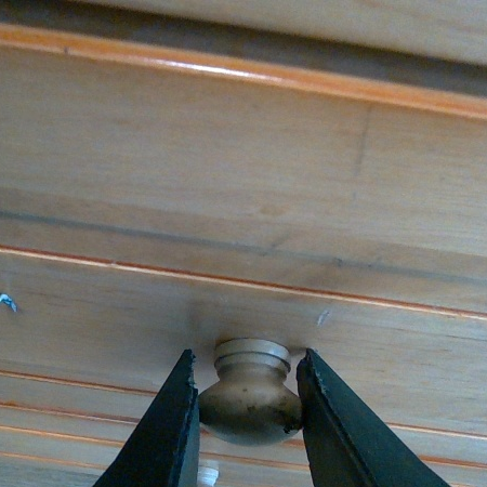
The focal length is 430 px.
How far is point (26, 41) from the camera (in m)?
0.046
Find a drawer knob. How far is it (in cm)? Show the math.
Position in the image: (248, 397)
Endpoints: (250, 338), (250, 445)
Size in pixels = 445 - 338 = 107 px
True size ~ 2.2 cm
Distance from the camera = focal length * true size / size in pixels = 430 * 2.2 / 107 = 8.8 cm
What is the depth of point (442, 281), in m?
0.070
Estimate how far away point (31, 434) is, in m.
0.196
